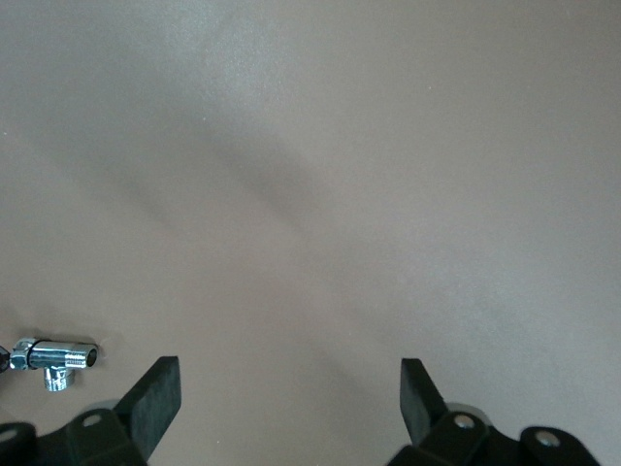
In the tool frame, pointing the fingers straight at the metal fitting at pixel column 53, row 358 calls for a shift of 19 cm left and 4 cm down.
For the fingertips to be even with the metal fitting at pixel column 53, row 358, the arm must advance 12 cm.
